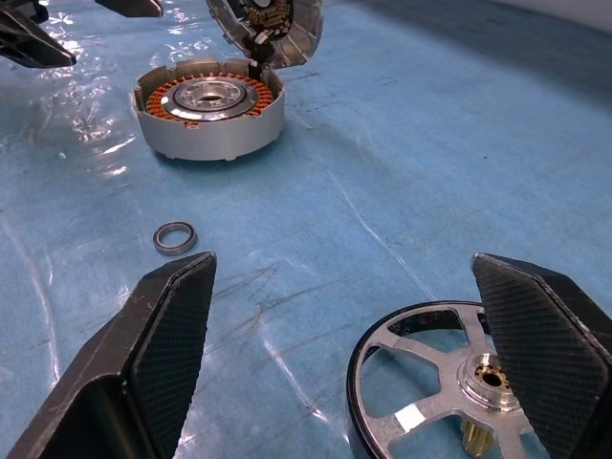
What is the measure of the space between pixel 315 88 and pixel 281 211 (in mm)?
153

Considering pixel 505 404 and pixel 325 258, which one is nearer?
pixel 505 404

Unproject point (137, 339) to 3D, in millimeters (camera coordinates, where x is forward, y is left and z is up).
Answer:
(63, 27, -18)

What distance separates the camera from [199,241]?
0.189 m

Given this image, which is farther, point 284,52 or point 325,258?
point 284,52

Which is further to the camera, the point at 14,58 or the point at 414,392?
the point at 14,58

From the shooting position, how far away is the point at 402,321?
0.147 metres

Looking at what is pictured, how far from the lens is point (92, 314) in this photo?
6.36 inches

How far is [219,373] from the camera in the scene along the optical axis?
143 mm

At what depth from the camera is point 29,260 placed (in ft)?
0.596

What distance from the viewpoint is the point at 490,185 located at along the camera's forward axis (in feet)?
0.743

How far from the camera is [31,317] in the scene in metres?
0.160

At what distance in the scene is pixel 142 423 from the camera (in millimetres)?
61

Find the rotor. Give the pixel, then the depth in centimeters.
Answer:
[451, 381], 11.9 centimeters

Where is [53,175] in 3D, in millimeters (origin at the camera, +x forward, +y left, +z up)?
(226, 150, 34)

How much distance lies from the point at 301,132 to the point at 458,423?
0.198 m

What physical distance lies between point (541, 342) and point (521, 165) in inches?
7.95

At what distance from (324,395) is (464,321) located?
5.9 cm
